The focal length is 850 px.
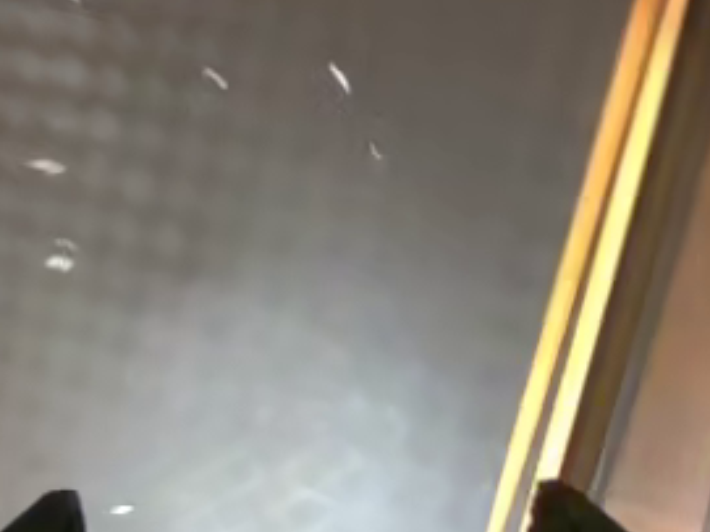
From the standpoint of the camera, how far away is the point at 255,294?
0.31m

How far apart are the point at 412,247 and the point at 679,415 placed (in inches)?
4.08

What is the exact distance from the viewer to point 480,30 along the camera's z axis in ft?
0.94

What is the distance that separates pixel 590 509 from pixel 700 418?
0.22 metres

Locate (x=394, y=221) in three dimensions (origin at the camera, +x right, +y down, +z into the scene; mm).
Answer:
(13, -16, 299)

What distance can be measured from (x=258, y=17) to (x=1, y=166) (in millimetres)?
118

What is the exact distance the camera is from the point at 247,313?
31.3cm

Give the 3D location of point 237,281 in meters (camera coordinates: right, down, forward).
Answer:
(-0.044, 0.006, 0.312)

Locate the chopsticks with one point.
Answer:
(601, 276)

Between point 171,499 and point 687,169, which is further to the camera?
point 171,499

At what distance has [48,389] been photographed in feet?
1.09

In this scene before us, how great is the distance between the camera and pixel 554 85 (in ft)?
0.93

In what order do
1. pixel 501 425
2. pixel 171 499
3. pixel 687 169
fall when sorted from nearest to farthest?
pixel 687 169
pixel 501 425
pixel 171 499

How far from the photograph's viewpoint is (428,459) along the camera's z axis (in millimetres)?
305

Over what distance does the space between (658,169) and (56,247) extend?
0.22 m

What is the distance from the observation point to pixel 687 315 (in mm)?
283

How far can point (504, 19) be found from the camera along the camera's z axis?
0.933ft

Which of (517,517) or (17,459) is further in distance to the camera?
(17,459)
